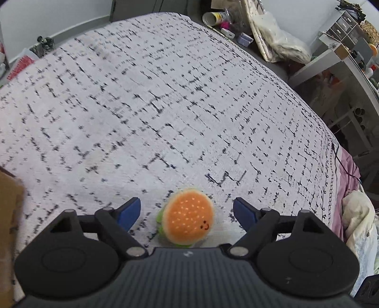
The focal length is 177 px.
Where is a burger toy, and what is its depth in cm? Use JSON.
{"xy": [188, 219], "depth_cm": 15.4}
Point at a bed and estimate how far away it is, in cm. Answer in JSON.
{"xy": [166, 107], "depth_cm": 23.6}
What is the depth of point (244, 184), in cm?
22.0
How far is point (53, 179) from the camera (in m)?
0.155
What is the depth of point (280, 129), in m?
0.304
